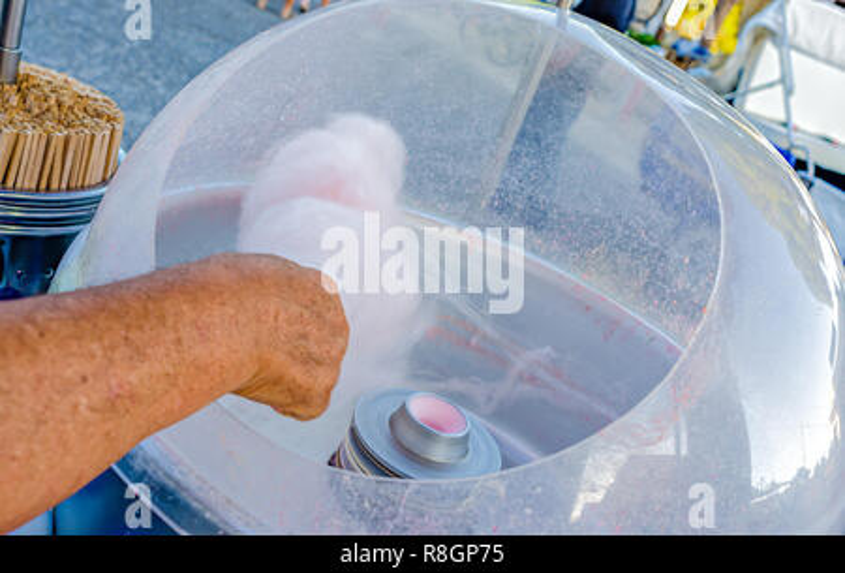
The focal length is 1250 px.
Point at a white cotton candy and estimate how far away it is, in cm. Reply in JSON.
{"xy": [299, 232], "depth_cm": 108.0}
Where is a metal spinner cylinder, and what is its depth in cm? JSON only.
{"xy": [415, 438], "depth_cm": 103.9}
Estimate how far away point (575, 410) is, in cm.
127.5
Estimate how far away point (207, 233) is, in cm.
115.8
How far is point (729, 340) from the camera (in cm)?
95.6
